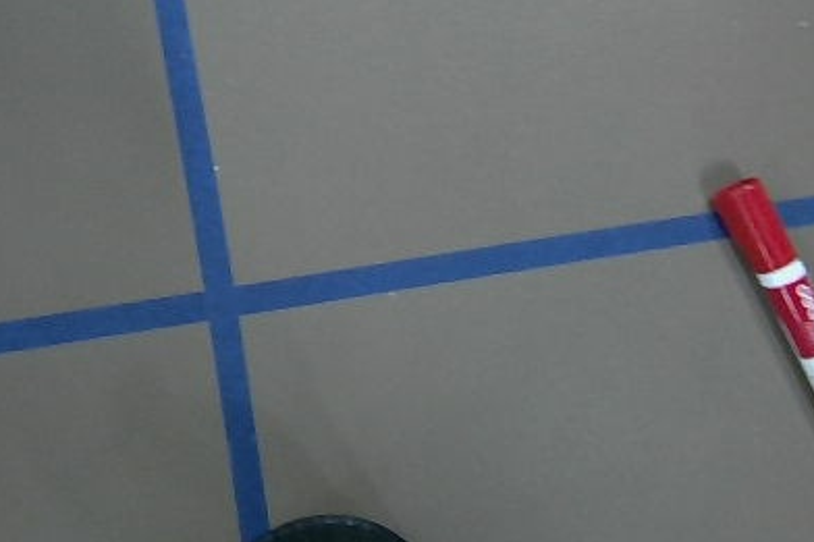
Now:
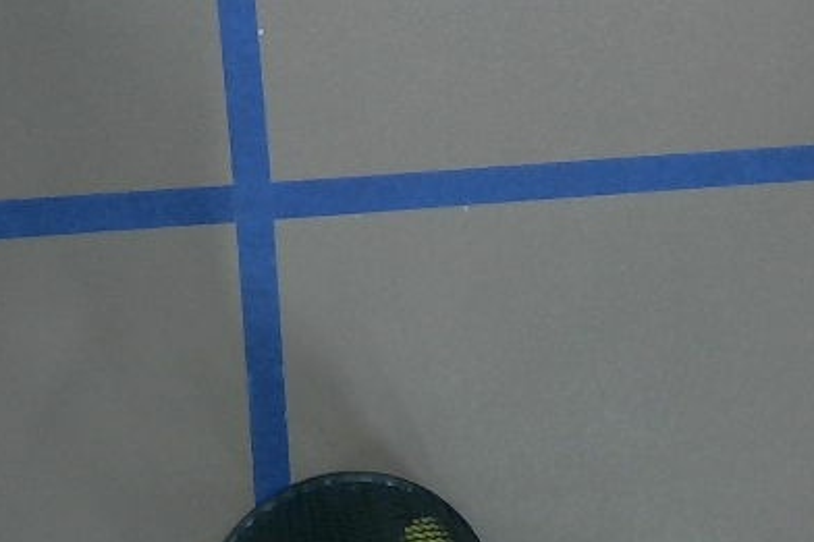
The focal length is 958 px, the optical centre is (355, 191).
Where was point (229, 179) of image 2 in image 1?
[200, 287]
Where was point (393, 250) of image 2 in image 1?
[337, 332]
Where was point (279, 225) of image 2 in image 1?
[243, 320]
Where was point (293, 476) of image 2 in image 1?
[271, 523]
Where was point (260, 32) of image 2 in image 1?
[217, 168]
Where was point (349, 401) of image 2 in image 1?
[312, 458]
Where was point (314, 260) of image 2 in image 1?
[274, 346]
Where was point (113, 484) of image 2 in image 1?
[125, 541]
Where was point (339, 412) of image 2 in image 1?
[304, 467]
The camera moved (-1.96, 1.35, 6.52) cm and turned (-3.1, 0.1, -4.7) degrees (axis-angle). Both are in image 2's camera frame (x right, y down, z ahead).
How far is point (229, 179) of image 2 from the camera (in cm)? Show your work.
Same point in image 1: (200, 287)
Lens distortion: small
With the camera's turn undone = (200, 287) rotated by (3.1, -0.1, 4.7) degrees = (194, 222)
Shift in y = 222 − 179 = 43 px
Pixels from centre = 222 − 191 = 31 px
Depth = (focal length × move down − pixels from centre × move ahead) ÷ shift = (958 × 1.35 − 31 × 6.52) ÷ 43 = (1293.3 − 202.12) ÷ 43 = 1091.18 ÷ 43 = 25.4 cm
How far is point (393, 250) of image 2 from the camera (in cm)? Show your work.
Same point in image 1: (337, 332)
Lens distortion: small
With the camera's turn undone = (337, 332) rotated by (3.1, -0.1, 4.7) degrees = (326, 277)
Shift in x = 326 − 393 = -67 px
Pixels from centre = 326 − 355 = -29 px
Depth = (focal length × move right − pixels from centre × move ahead) ÷ shift = (958 × (-1.96) − (-29) × 6.52) ÷ (-67) = (-1877.68 − (-189.08)) ÷ (-67) = -1688.6 ÷ (-67) = 25.2 cm
